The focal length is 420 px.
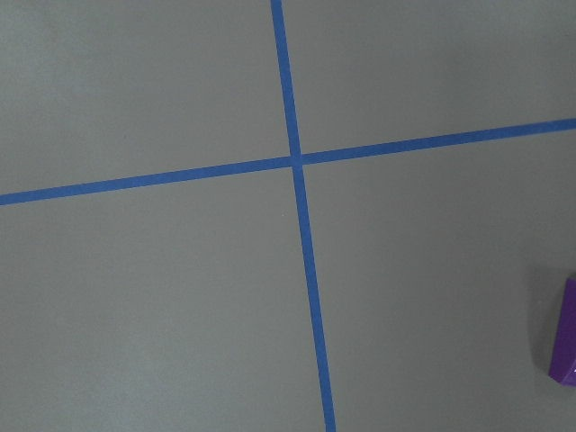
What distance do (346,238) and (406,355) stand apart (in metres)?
0.127

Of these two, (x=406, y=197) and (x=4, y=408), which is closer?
(x=406, y=197)

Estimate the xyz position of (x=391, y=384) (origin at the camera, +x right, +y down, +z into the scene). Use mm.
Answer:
(99, 160, 403)

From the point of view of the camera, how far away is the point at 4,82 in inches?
15.90

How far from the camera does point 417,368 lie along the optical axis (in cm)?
40.1

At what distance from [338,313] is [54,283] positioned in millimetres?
281

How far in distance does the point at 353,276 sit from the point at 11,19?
41.2cm

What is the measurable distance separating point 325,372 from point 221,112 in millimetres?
268

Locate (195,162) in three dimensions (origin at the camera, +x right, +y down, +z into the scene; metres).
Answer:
(-0.088, -0.053, 0.400)

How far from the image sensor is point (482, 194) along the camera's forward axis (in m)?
0.389

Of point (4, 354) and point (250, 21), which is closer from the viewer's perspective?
point (250, 21)

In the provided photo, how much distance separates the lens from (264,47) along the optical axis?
1.281 feet

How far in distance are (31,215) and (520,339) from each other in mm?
487

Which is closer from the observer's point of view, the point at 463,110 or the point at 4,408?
the point at 463,110

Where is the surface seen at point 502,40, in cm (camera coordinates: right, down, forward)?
(19.5, -16.2, 38.0)

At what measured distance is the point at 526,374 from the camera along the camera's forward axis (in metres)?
0.396

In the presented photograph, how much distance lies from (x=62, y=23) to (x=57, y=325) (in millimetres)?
293

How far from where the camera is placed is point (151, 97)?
0.398m

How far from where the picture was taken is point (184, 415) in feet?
1.357

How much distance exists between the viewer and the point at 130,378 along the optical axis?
415 millimetres

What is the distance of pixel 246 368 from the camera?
408 millimetres
